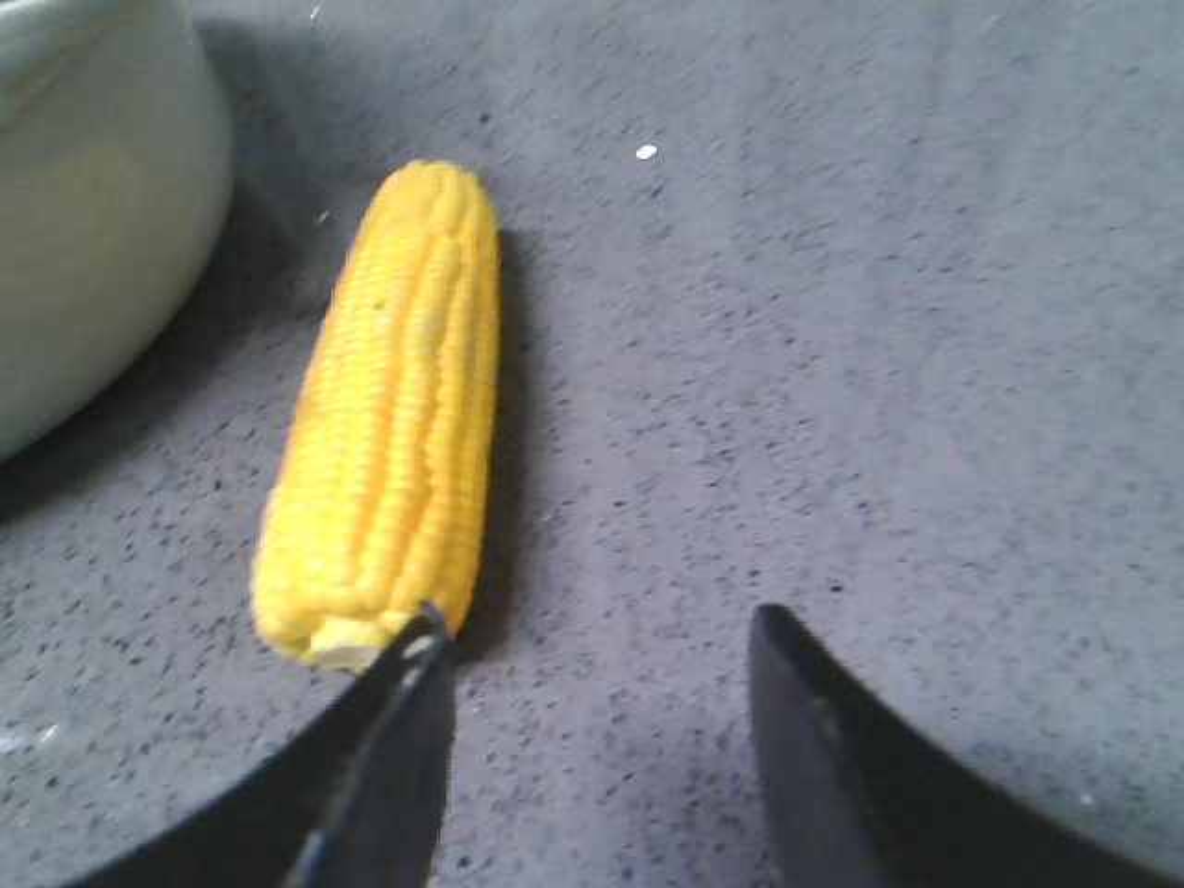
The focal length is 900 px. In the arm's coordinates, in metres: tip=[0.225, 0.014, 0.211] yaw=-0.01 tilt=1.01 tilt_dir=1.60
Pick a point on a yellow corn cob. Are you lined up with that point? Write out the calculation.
Yellow corn cob: at (376, 504)
Where the gripper would land if lowered vertically: (640, 850)
Gap right in the image: about -0.053 m
Gap up in the image: about 0.060 m
Image right, in the arm's axes = (cos(yaw), sin(yaw)) = (cos(-0.01), sin(-0.01)) = (1.000, -0.010)
Image up, in the arm's axes = (-sin(yaw), cos(yaw)) = (0.010, 1.000)
Move = gap right * image right + gap up * image up = -0.053 * (1.000, -0.010) + 0.060 * (0.010, 1.000) = (-0.052, 0.061) m
New position = tip + move = (0.225, 0.014) + (-0.052, 0.061) = (0.173, 0.075) m
Length of the move = sqrt((-0.052)^2 + 0.061^2) = 0.080 m
Lined up (within 0.02 m)? 0.080 >= 0.02, so no
